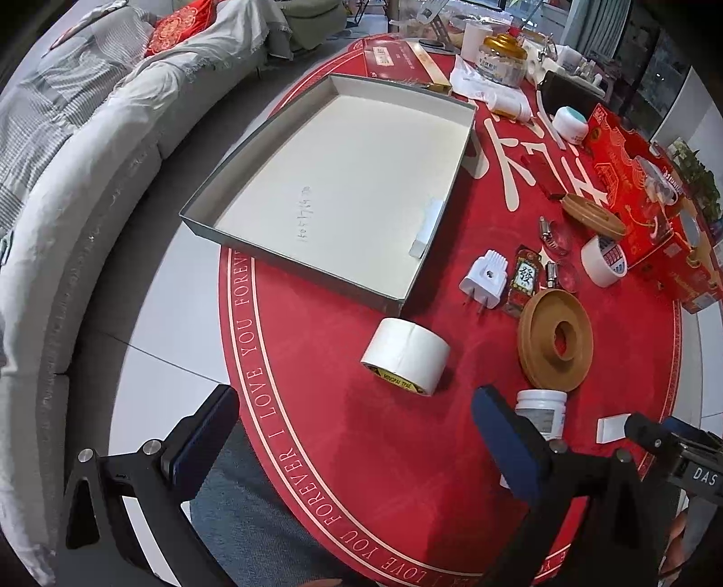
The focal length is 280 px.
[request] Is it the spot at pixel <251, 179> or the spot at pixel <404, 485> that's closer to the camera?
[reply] spot at pixel <404, 485>
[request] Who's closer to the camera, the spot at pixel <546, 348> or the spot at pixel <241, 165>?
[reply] spot at pixel <546, 348>
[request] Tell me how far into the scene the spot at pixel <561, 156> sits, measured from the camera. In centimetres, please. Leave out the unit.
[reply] 27.0
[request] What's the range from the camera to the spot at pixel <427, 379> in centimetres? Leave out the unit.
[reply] 14.3
